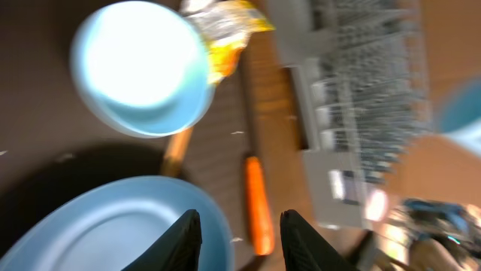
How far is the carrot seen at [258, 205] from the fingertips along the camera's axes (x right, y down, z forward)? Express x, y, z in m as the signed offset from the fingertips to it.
(0.023, 0.064, 0.246)
